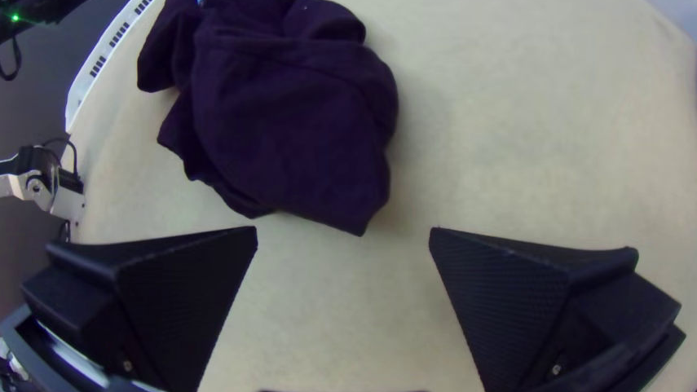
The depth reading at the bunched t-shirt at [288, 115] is 5.5 inches.
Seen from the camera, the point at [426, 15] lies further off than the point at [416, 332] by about 1.8 inches.
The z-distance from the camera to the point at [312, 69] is 5.3 inches.
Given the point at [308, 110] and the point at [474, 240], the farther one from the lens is the point at [308, 110].
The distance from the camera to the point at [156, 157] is 10.0 inches.
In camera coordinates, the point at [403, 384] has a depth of 5.7 inches.
